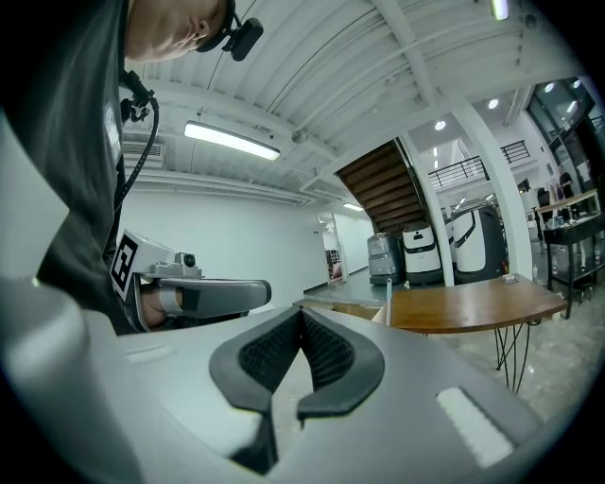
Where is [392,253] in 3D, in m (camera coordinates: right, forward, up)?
(1.801, 2.586, -0.350)

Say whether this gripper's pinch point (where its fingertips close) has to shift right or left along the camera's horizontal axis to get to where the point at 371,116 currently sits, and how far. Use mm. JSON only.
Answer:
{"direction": "right", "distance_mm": 981}

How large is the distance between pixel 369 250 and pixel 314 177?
1.928 meters

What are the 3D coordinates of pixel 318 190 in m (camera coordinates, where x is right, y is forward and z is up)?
(0.341, 3.150, 1.046)

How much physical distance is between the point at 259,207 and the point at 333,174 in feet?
5.501

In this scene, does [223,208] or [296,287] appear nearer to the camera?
[223,208]

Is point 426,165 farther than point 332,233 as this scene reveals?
Yes

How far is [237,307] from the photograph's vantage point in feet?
0.381

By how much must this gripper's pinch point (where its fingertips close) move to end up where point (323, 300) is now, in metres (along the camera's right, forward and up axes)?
(0.414, 2.550, -1.202)

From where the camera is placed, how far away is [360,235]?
16.945 feet

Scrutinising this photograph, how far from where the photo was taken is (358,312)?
2003 millimetres

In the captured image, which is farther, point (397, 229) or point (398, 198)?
point (397, 229)

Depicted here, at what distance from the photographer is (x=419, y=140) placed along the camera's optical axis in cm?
439.6

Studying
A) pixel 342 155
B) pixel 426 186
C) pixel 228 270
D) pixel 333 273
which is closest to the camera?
pixel 426 186

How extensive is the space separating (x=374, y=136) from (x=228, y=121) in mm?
1992

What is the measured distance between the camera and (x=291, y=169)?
2.663 meters

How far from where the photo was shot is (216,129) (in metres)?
1.150

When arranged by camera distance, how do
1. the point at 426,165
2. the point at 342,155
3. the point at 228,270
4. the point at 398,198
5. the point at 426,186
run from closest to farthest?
the point at 426,186, the point at 342,155, the point at 228,270, the point at 398,198, the point at 426,165

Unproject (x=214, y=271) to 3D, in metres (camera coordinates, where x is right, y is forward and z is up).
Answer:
(-1.528, 2.189, -0.608)

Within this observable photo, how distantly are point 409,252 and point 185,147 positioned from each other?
156.72 inches

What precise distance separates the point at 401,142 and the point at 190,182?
3.792 meters

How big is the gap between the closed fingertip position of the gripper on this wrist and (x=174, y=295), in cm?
11.0

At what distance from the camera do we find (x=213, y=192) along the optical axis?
2260mm

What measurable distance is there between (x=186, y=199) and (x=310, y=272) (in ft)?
10.183

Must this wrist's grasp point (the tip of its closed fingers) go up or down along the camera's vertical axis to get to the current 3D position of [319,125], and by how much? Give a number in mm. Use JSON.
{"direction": "up", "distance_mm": 1607}

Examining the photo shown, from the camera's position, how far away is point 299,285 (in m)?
3.236

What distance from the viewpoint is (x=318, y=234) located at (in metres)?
3.983
